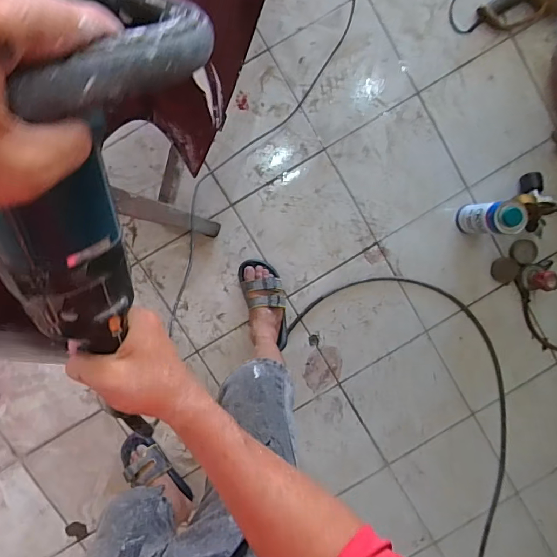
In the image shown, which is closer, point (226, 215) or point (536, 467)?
point (226, 215)

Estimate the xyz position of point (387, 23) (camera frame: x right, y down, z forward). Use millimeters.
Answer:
(288, -671, 1138)

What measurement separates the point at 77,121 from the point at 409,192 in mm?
1106

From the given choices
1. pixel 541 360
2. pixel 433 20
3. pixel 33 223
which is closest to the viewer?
pixel 33 223

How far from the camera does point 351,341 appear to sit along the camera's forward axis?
1245mm

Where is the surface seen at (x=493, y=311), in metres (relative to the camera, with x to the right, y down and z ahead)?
(0.619, 0.094, 1.248)

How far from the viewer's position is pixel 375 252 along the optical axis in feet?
3.996

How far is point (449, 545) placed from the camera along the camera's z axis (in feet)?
4.365

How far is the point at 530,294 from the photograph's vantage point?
122.5cm

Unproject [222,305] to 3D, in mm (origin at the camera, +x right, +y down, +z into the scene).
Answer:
(-156, 75, 1207)

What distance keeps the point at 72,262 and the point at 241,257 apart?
894mm

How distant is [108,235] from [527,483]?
1500 millimetres

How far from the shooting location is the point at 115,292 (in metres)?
0.342

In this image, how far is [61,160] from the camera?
195mm

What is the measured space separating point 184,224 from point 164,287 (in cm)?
34.9

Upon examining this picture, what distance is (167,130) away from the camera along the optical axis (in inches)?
15.60

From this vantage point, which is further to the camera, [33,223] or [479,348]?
[479,348]

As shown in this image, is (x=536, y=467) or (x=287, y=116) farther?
(x=536, y=467)

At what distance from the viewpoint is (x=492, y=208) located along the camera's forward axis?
1.039 metres

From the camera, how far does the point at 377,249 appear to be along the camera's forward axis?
1217 millimetres

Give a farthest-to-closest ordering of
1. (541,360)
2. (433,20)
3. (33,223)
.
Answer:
(541,360)
(433,20)
(33,223)

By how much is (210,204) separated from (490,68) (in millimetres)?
837

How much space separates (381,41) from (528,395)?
1.088 m
